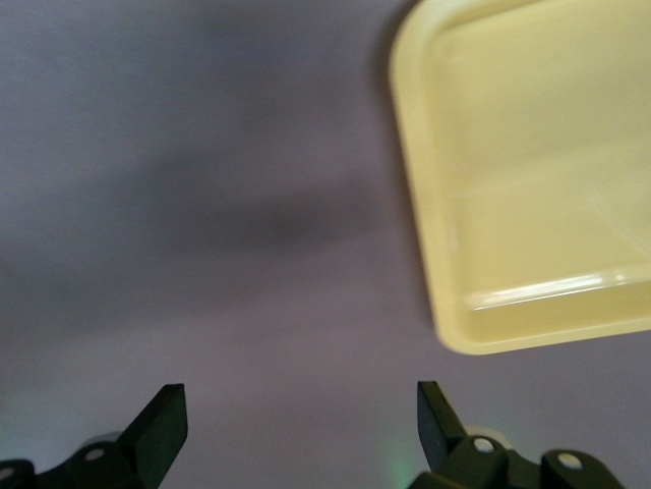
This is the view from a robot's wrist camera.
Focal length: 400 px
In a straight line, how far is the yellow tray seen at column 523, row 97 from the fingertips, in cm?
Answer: ~20.4 centimetres
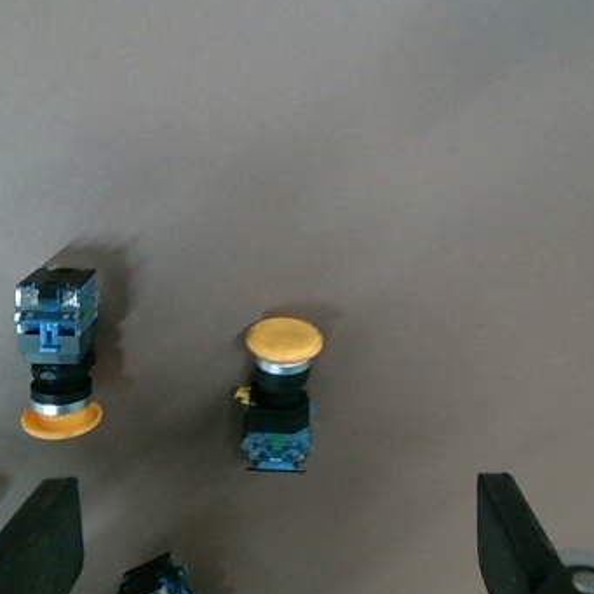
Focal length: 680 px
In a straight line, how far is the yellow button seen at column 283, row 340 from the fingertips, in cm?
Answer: ~17.5 centimetres
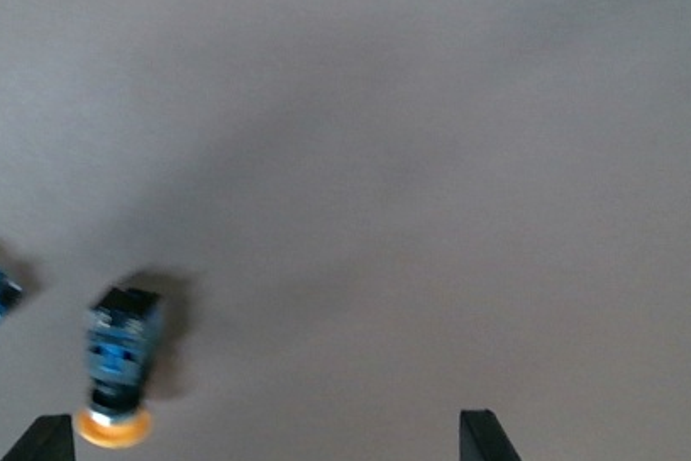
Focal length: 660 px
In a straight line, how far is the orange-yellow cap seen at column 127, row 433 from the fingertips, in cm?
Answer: ~22.4 centimetres
